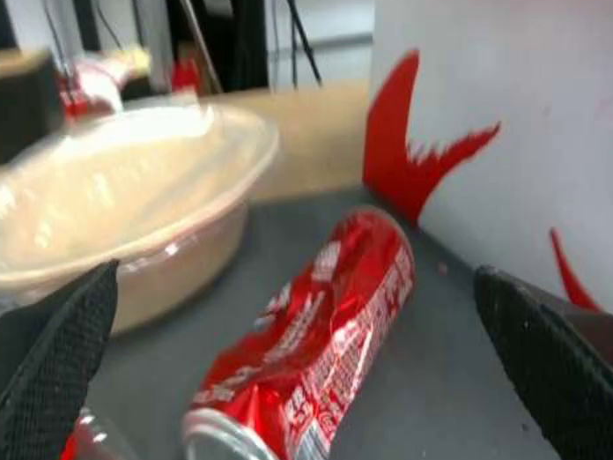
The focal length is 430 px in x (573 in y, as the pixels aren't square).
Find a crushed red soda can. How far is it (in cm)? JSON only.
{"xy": [275, 396], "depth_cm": 16.2}
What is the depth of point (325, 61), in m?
2.206
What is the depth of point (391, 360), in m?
0.240
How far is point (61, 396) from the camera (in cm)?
8.7
